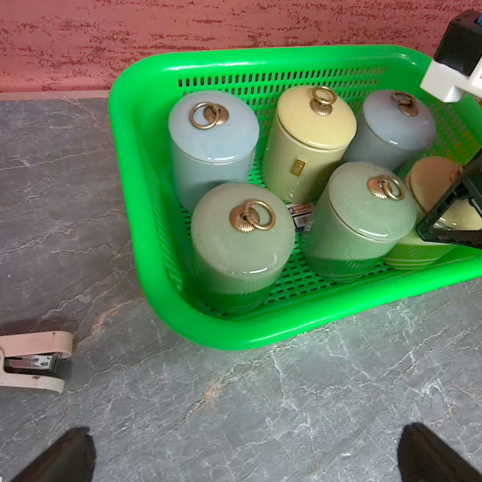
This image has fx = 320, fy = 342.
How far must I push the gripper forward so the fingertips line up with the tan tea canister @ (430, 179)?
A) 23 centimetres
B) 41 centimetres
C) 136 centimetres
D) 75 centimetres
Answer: A) 23 centimetres
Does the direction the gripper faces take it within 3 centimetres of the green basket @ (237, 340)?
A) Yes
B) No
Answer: B) No
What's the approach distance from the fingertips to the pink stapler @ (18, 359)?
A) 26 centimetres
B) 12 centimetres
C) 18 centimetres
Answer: B) 12 centimetres
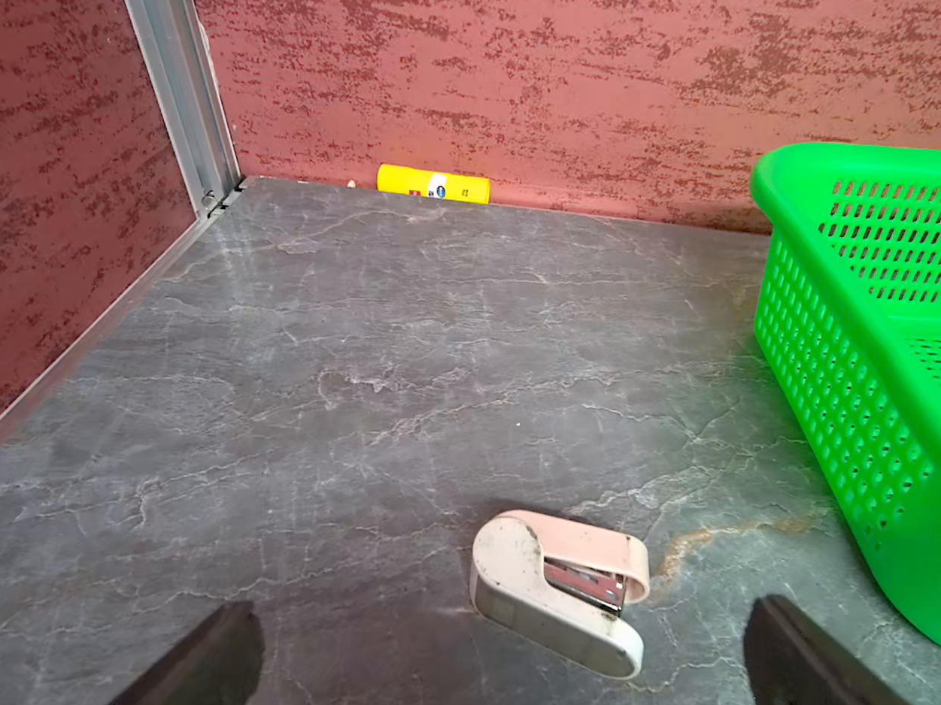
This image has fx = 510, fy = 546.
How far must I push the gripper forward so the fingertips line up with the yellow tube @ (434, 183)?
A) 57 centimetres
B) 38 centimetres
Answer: B) 38 centimetres
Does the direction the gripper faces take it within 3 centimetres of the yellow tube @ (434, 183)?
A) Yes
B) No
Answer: B) No
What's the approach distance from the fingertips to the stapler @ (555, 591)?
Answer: 6 centimetres
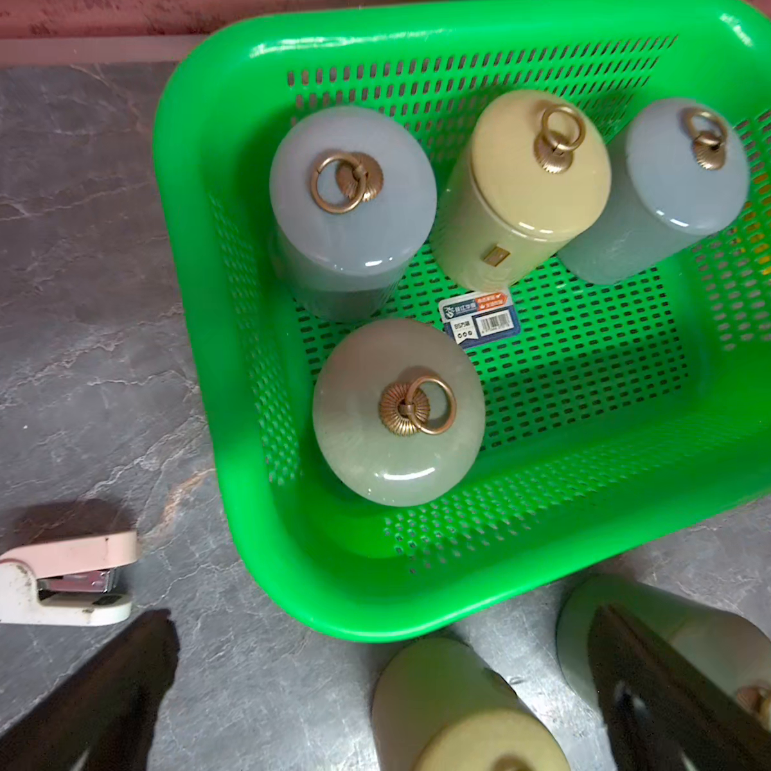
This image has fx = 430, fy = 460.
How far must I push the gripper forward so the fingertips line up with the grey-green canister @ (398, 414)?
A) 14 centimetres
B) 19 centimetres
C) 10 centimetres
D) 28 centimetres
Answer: C) 10 centimetres
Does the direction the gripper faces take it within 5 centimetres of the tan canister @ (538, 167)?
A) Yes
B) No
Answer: B) No
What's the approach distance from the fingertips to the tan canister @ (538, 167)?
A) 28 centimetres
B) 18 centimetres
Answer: B) 18 centimetres
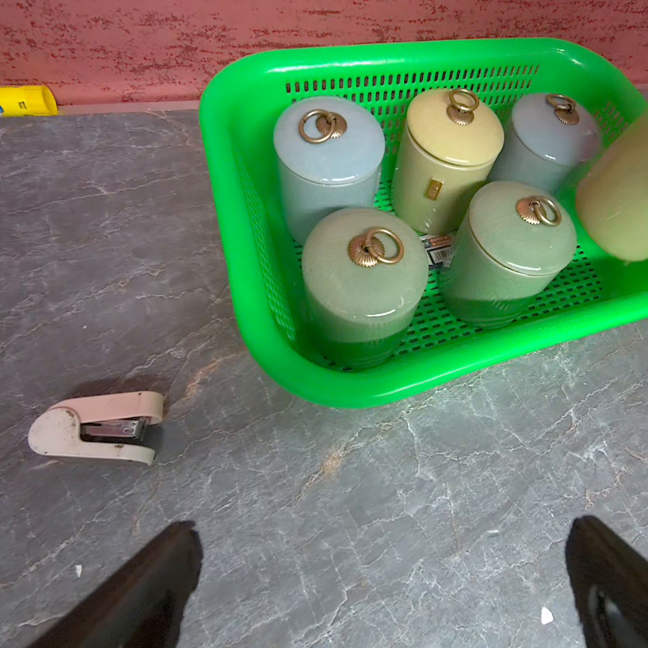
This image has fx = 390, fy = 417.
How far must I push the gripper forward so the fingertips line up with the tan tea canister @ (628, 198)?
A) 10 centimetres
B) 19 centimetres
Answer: B) 19 centimetres
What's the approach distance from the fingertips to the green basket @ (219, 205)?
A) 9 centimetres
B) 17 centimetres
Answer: B) 17 centimetres
